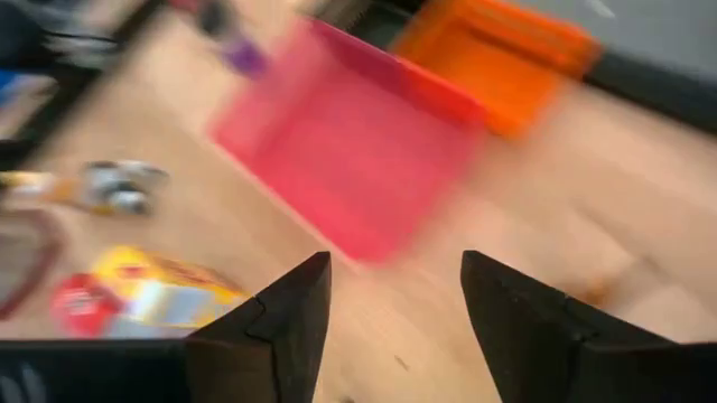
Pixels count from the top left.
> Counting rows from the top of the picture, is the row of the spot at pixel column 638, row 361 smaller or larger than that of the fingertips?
The row number is larger for the spot at pixel column 638, row 361.
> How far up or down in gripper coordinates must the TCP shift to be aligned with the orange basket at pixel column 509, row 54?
Shift 7.0 centimeters up.
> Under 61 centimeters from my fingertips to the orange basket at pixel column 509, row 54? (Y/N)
Y
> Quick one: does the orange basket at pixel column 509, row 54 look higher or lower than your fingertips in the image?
In the image, the orange basket at pixel column 509, row 54 appears higher than the fingertips.
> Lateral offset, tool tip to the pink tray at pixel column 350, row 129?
Maybe 2.3 centimeters to the left.
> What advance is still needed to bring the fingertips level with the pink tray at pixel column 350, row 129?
Approx. 34.0 centimeters.
